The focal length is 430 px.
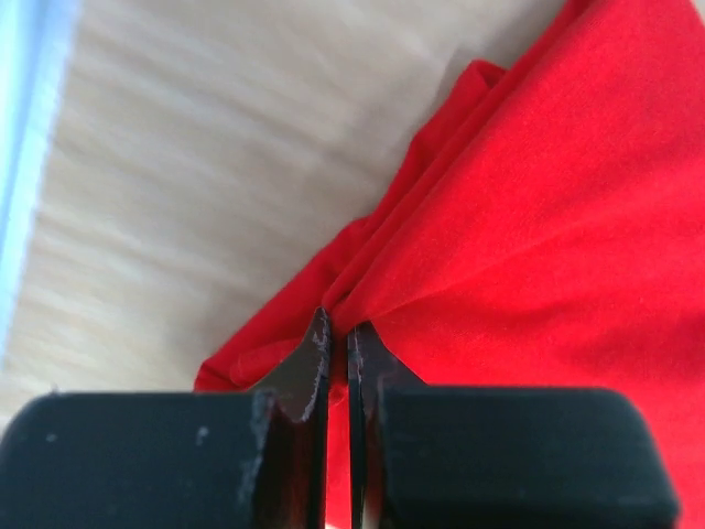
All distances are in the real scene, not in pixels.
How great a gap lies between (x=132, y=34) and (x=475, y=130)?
108 mm

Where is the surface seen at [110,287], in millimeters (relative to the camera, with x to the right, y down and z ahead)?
(-89, 7, 158)

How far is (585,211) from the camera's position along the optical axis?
14.4 centimetres

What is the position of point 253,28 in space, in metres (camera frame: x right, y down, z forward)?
(-0.030, -0.072, 0.129)

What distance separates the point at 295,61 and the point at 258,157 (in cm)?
3.2

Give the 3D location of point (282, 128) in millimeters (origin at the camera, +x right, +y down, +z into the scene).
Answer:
(-23, -45, 141)

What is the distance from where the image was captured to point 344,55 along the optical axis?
0.438 ft

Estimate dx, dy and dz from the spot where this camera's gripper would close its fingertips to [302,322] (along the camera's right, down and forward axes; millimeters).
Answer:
(-15, 2, 6)

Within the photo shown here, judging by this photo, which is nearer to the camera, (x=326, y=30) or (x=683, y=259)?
(x=326, y=30)

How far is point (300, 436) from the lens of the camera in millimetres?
47

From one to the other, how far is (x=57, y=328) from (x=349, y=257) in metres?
0.115

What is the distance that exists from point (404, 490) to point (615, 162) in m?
0.145

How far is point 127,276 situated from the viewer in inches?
6.16

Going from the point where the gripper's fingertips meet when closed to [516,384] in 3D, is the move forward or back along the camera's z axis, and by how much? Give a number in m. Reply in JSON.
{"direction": "forward", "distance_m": 0.021}

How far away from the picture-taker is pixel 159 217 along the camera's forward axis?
0.490 feet

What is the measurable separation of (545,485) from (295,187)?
130 mm

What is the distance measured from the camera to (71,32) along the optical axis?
0.416ft

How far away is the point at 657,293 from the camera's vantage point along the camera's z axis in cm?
16.5

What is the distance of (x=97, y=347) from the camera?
0.167 metres

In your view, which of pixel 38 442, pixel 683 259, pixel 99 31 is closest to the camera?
pixel 38 442

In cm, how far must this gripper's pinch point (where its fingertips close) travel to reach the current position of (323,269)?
1.9

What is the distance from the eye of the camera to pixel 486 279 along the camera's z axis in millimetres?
154

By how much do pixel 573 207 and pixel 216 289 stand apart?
0.421 ft

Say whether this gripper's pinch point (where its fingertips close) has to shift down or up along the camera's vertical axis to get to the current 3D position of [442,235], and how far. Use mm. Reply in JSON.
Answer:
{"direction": "up", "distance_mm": 28}

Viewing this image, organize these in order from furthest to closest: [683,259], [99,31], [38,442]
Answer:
[683,259] > [99,31] > [38,442]

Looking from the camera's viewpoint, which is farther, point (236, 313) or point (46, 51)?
point (236, 313)

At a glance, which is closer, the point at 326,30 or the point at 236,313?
the point at 326,30
